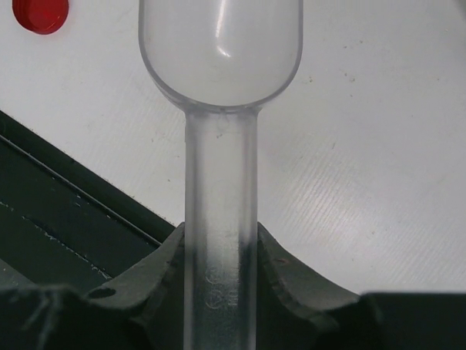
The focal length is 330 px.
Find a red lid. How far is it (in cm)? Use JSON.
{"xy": [40, 15], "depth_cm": 38.9}
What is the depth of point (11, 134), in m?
0.412
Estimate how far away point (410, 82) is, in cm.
33.6
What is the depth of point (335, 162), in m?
0.351
